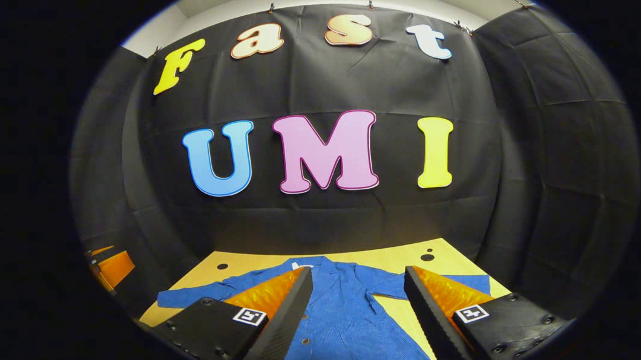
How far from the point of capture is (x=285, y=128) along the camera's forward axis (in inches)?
26.19

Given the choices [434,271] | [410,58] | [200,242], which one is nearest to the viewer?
[434,271]

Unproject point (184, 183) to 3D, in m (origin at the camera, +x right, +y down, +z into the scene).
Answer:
(-0.603, 0.014, 0.701)

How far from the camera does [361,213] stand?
2.351 feet

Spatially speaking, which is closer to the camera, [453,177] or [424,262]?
[424,262]

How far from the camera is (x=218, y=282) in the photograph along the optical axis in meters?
0.55

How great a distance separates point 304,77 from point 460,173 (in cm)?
77.2

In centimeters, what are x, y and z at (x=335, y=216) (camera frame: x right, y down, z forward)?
(5.4, 15.7, 72.5)

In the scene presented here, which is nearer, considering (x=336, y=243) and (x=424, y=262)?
(x=424, y=262)

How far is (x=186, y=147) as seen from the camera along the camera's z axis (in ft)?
2.17

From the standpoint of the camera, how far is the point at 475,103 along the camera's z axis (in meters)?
0.60

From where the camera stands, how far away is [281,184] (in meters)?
0.71

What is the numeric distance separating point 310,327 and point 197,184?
70.1 cm

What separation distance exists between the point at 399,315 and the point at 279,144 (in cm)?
71.7

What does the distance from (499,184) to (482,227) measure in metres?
0.26

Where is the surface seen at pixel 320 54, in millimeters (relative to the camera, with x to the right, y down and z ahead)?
(-23, -559, 616)

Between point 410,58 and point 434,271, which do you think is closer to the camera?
point 434,271

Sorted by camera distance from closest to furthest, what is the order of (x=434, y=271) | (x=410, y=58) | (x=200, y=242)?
1. (x=434, y=271)
2. (x=410, y=58)
3. (x=200, y=242)

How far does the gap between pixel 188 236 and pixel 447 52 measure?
161.7cm

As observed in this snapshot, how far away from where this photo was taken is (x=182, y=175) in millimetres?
691

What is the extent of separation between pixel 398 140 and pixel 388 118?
0.325ft

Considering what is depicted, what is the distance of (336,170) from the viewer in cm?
68.6

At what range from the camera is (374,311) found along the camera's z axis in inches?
14.65
